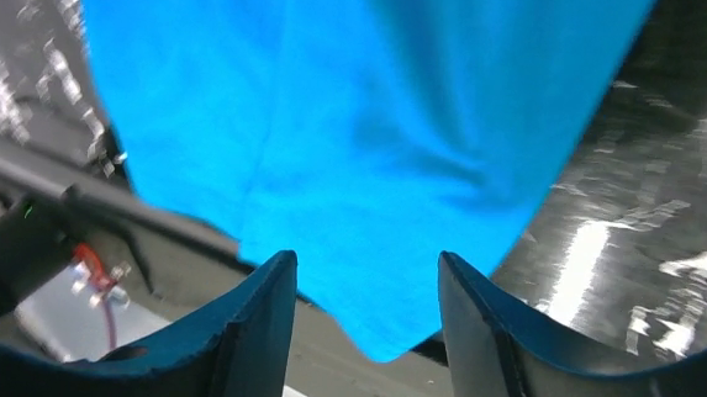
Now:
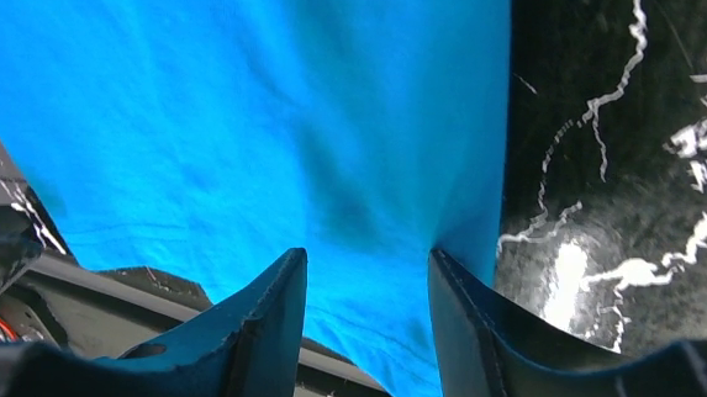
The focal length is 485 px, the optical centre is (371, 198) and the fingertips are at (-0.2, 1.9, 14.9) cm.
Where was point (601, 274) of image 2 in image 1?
[682, 260]
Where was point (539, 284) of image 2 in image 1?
[624, 263]
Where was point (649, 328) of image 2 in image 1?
out of view
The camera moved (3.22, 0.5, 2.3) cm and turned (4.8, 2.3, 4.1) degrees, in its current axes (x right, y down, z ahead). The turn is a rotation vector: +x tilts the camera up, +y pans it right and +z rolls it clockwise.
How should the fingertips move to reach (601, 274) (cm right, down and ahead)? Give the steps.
In image 1: (682, 260)
Lens distortion: small
With the camera's turn undone = (682, 260) rotated by (-4.8, -2.3, -4.1) degrees = (664, 278)
Disparity in x = 664 - 601 = 63 px
Pixels from centre = 664 - 371 = 293 px
Depth = (focal length · move right - pixels from centre · move ahead) / disparity = (485 · 3.22 - 293 · 2.3) / 63 = (1561.7 - 673.9) / 63 = 887.8 / 63 = 14.1 cm
Right of the camera = (x - centre x) · depth / focal length = (601 - 371) · 14.1 / 485 = 6.7 cm
Down from the camera = (y - centre y) · depth / focal length = (274 - 198) · 14.1 / 485 = 2.2 cm
Offset = (right, down, depth) - fingertips = (6.7, 2.2, 14.1) - (-0.2, 1.9, 14.9) = (6.9, 0.3, -0.8) cm
Between the fingers? no
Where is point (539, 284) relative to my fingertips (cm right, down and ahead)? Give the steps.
In image 1: (624, 263)
Lens distortion: small
With the camera's turn undone = (624, 263) rotated by (-4.8, -2.3, -4.1) degrees = (608, 286)
Disparity in x = 608 - 539 = 69 px
Pixels from centre = 608 - 371 = 237 px
Depth = (focal length · move right - pixels from centre · move ahead) / disparity = (485 · 3.22 - 237 · 2.3) / 69 = (1561.7 - 545.1) / 69 = 1016.6 / 69 = 14.7 cm
Right of the camera = (x - centre x) · depth / focal length = (539 - 371) · 14.7 / 485 = 5.1 cm
Down from the camera = (y - centre y) · depth / focal length = (284 - 198) · 14.7 / 485 = 2.6 cm
Offset = (right, down, depth) - fingertips = (5.1, 2.6, 14.7) - (-0.2, 1.9, 14.9) = (5.3, 0.7, -0.2) cm
Between the fingers? no
